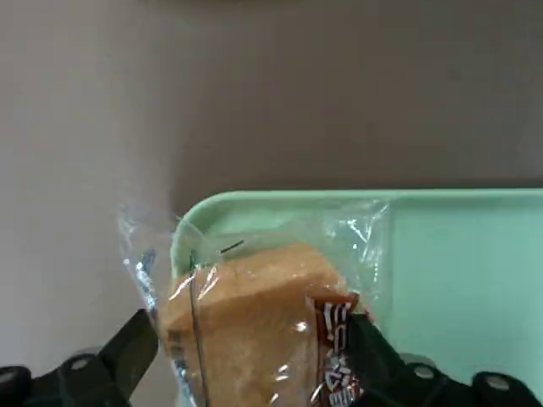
Operator: How far back from the lens is the spot at (170, 69)? Measure in cm. Tell me briefly.
Robot: The spot at (170, 69) is at a depth of 15.2 centimetres.
Operator: Find the pack. Give the pixel, then the depth in cm.
Robot: (254, 321), 12.8 centimetres
Operator: Can you tell how far the spot at (425, 267) is from the camera? Measure in cm. Tell me briefly.
Robot: The distance from the camera to the spot at (425, 267) is 16.9 centimetres.
